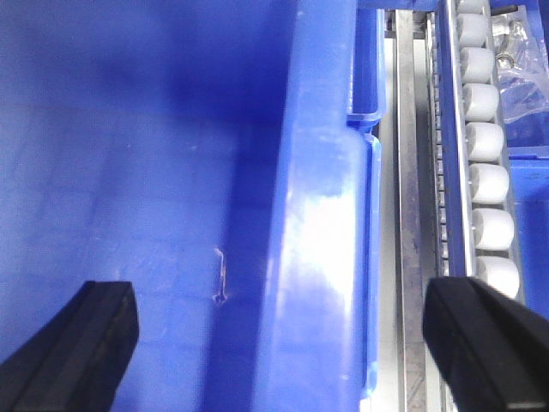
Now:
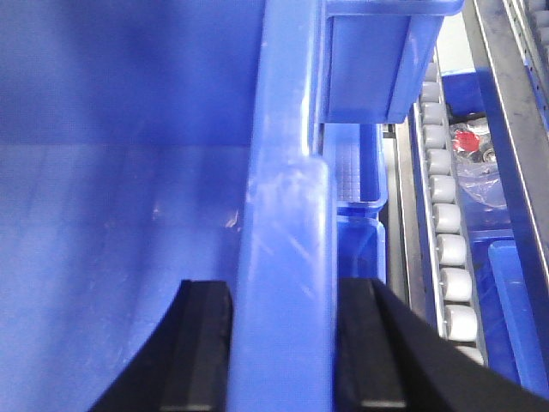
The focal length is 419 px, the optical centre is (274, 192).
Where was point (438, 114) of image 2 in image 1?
[477, 0]
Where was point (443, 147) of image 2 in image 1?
[483, 45]
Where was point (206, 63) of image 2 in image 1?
out of view
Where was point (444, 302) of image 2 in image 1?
[475, 252]
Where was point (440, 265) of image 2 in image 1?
[471, 204]
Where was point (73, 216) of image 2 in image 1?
out of view
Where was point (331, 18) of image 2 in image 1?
out of view
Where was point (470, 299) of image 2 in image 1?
[508, 249]
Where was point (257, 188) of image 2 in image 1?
moved
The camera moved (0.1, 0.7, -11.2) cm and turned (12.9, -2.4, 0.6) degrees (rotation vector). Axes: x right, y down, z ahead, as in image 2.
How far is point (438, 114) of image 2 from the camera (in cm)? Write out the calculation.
In image 1: (477, 0)
Lens distortion: small
With the camera's turn undone = (477, 0) rotated by (-12.9, 2.4, -0.6) degrees = (482, 100)
Shift in x = 482 - 438 = 44 px
Pixels from centre = 482 - 274 = 208 px
Depth = (focal length × move right - pixels from centre × move ahead) / shift = (419 × 0.1 - 208 × (-11.2)) / 44 = (41.9 - (-2329.6)) / 44 = 2371.5 / 44 = 53.9 cm
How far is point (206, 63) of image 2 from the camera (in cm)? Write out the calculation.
In image 1: out of view, so can't triangulate
Estimated depth ≈ 23.4 cm
